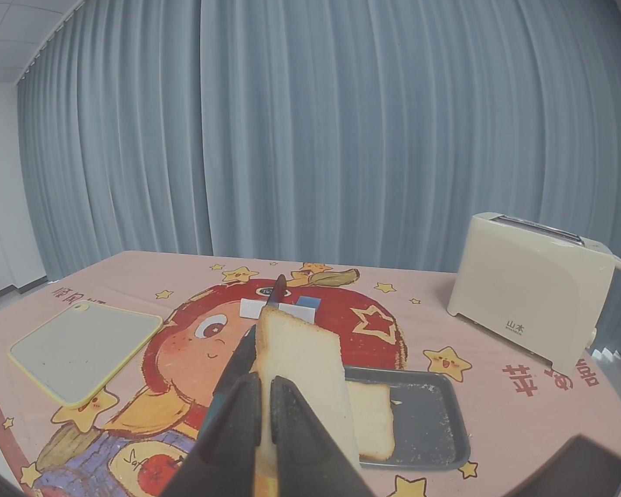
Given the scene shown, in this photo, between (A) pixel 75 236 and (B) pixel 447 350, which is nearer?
(B) pixel 447 350

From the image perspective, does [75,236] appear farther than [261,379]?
Yes

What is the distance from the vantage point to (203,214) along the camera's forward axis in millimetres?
1091

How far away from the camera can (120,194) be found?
1190 millimetres

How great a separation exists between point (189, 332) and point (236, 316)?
0.077 m

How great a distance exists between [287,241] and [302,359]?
99.3 centimetres

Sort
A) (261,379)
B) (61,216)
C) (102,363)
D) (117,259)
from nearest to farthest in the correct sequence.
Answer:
1. (261,379)
2. (102,363)
3. (117,259)
4. (61,216)

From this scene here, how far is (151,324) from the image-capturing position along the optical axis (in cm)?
28.5

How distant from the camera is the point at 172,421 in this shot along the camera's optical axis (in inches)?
6.01

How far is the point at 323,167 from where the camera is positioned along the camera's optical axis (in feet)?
3.103

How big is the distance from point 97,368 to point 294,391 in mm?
294

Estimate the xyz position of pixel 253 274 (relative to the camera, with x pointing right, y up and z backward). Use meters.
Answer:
(-0.124, -0.058, -0.482)

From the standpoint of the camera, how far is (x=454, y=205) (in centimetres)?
92.6

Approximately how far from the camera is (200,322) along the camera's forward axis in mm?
307

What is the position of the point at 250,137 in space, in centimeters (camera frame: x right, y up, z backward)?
(-25.4, 50.6, -94.8)

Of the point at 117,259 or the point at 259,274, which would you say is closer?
the point at 259,274

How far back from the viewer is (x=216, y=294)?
38.9cm

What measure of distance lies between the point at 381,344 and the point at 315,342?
0.680ft

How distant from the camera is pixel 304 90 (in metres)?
0.857

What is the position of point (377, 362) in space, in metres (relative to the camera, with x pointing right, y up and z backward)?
(0.083, -0.133, -0.249)

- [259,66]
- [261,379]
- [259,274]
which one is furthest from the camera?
[259,66]

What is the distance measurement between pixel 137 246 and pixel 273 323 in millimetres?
1641

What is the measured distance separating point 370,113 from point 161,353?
101.0 cm
